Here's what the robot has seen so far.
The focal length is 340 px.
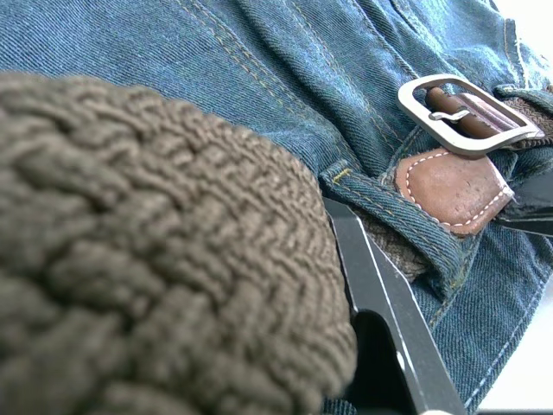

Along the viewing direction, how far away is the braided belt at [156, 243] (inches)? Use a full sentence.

The braided belt at [156, 243] is at a depth of 1.9 in.

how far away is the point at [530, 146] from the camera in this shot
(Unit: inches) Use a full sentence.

From where the picture was taken, the point at [530, 146] is about 5.0 in away.

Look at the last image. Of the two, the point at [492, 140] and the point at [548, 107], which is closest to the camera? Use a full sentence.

Out of the point at [492, 140] and the point at [548, 107], closest to the camera is the point at [492, 140].

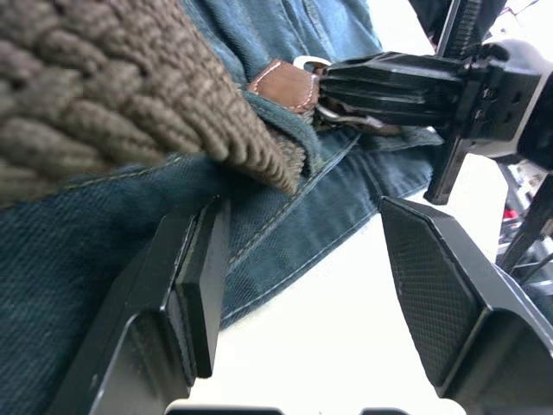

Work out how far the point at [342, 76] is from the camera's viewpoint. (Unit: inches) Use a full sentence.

The point at [342, 76] has a depth from the camera of 6.3 in.

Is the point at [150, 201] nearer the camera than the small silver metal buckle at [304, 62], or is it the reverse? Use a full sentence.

Comparing the point at [150, 201] and the small silver metal buckle at [304, 62], the smaller distance from the camera belongs to the point at [150, 201].

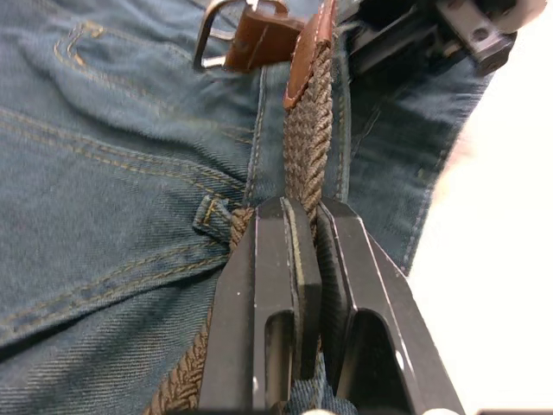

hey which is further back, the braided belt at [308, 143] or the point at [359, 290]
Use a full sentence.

From the camera's viewpoint, the farther of the braided belt at [308, 143] and the point at [359, 290] is the braided belt at [308, 143].

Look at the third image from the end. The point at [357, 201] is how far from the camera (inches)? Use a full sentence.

The photo places the point at [357, 201] at a depth of 3.8 in.

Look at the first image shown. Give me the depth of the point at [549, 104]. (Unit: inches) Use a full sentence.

The camera is separated from the point at [549, 104] by 5.6 in.

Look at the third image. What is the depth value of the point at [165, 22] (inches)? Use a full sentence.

From where the picture was taken, the point at [165, 22] is about 8.5 in away.

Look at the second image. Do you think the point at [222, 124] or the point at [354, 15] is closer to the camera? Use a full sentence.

Of the point at [222, 124] and the point at [354, 15], the shallower in depth is the point at [222, 124].

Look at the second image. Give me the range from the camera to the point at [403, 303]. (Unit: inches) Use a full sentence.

In camera coordinates, the point at [403, 303] has a depth of 3.4 in.

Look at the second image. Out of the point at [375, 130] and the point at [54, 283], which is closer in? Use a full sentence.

Looking at the point at [375, 130] and the point at [54, 283], what sits nearer the lens is the point at [54, 283].

